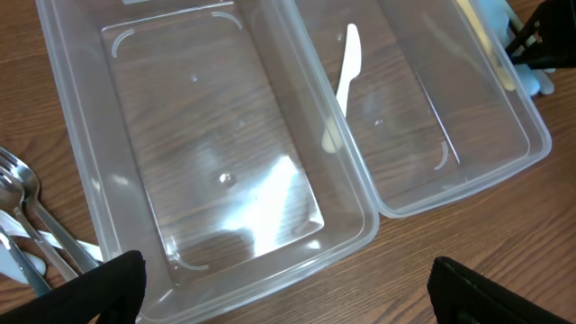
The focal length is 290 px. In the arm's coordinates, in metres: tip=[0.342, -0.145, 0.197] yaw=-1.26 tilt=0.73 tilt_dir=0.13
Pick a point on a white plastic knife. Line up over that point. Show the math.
White plastic knife: at (342, 81)
Where the gripper would land: (254, 249)
Gap right in the picture ~ 0.095 m
Gap up in the picture ~ 0.192 m
Picture right, in the arm's axes = (cos(yaw), sin(yaw)) = (cos(-1.26), sin(-1.26)) = (0.306, -0.952)
Picture up, in the arm's axes = (-sin(yaw), cos(yaw)) = (0.952, 0.306)
Move = gap right * picture right + gap up * picture up = 0.095 * (0.306, -0.952) + 0.192 * (0.952, 0.306) = (0.212, -0.032) m
New position = tip + move = (0.342, -0.145) + (0.212, -0.032) = (0.554, -0.177) m
Length of the move = sqrt(0.212**2 + (-0.032)**2) = 0.214 m
Lined up before moving (within 0.02 m)? 0.214 >= 0.02, so no
